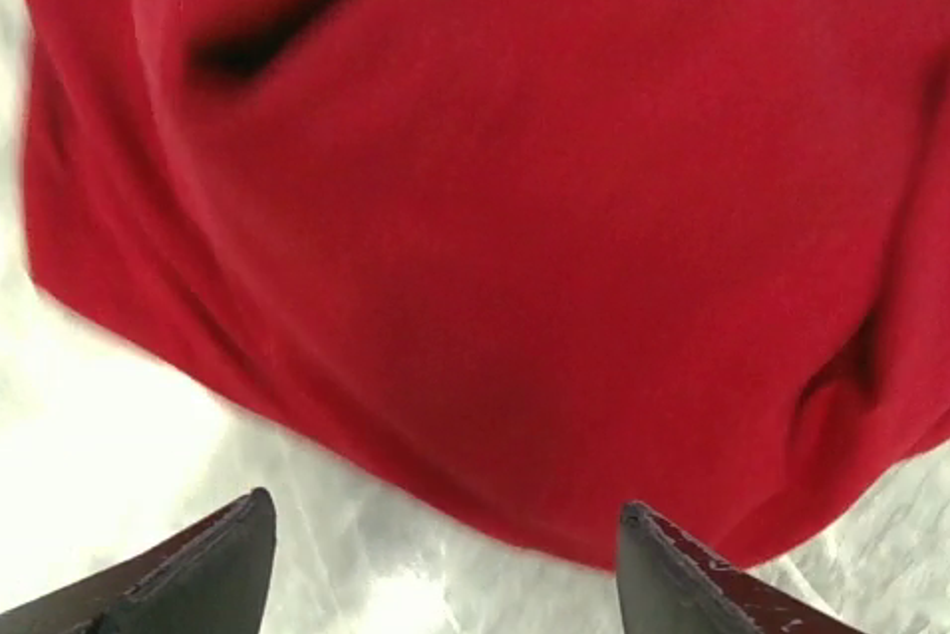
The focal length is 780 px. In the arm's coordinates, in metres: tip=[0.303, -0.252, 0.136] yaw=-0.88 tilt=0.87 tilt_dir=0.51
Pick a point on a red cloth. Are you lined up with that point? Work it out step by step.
Red cloth: at (607, 318)
Going straight down, the gripper lands at: (388, 465)
Gap right in the image ≈ 0.071 m
Gap up in the image ≈ 0.049 m
Image right, in the arm's axes = (cos(yaw), sin(yaw)) = (cos(-0.88), sin(-0.88)) = (0.637, -0.771)
Image up, in the arm's axes = (-sin(yaw), cos(yaw)) = (0.771, 0.637)
Move = gap right × image right + gap up × image up = 0.071 × (0.637, -0.771) + 0.049 × (0.771, 0.637) = (0.083, -0.024) m
Goal = tip + move = (0.303, -0.252) + (0.083, -0.024) = (0.386, -0.276) m
Distance to move = √(0.083² + (-0.024)²) = 0.086 m
Lined up (within 0.02 m)? 0.086 ≥ 0.02, so no
